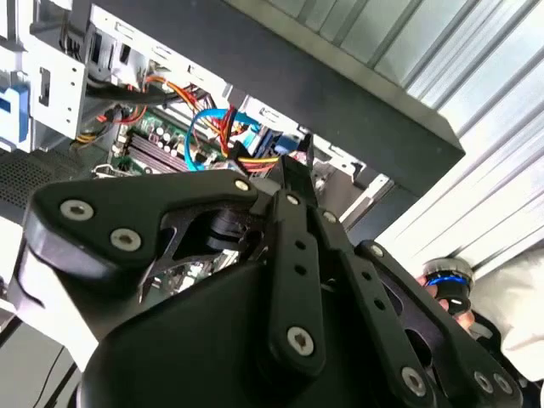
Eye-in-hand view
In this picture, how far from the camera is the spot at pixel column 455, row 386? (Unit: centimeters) Roughly 8.5 centimeters.
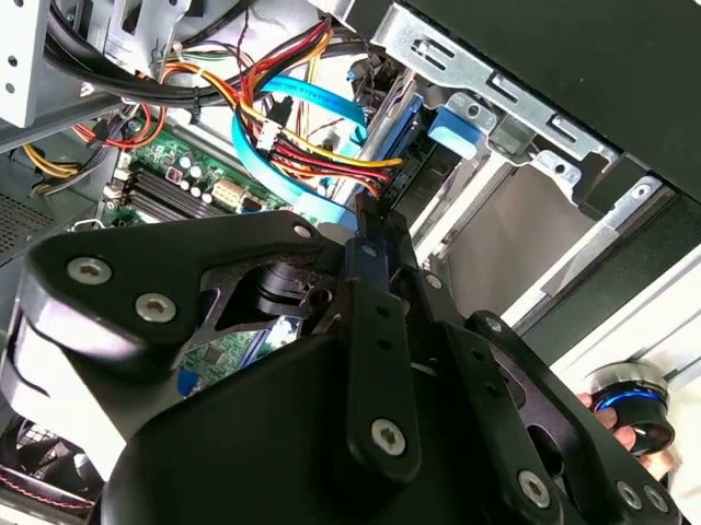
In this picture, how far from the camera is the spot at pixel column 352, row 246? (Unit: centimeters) Roughly 11.9 centimeters.
